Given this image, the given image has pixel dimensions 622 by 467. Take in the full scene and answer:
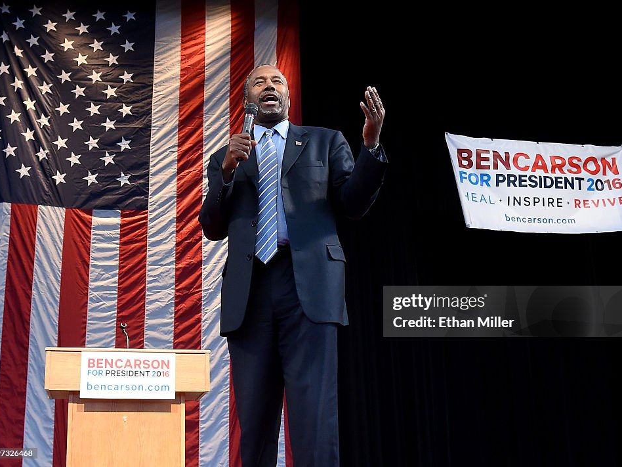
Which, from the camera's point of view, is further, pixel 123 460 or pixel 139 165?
pixel 139 165

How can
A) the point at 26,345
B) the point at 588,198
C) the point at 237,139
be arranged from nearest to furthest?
the point at 237,139 → the point at 26,345 → the point at 588,198

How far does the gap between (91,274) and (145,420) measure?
7.87ft

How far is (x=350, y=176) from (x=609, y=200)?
358cm

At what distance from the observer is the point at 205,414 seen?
436cm

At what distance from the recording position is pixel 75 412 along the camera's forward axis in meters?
2.21

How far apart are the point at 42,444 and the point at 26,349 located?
20.7 inches

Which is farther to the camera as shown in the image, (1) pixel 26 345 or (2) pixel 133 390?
(1) pixel 26 345

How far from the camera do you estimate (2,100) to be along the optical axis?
473cm

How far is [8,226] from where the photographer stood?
4484mm

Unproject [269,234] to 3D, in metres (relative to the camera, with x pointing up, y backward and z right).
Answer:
(0.00, -2.04, -0.11)

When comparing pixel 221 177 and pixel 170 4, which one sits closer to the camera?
pixel 221 177

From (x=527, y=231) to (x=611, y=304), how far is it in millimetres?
965

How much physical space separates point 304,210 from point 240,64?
3103 mm

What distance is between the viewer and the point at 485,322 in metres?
5.10

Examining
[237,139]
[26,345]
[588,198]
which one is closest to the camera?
[237,139]

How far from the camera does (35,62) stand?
190 inches

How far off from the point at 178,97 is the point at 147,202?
2.33ft

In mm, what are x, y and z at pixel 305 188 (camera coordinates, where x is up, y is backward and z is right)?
(120, -2088, -15)

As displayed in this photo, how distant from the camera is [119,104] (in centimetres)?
483

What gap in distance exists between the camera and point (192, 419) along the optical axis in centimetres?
434

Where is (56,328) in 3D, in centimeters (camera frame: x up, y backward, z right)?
(-53, -437, -143)

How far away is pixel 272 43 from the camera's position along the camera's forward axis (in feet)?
16.4
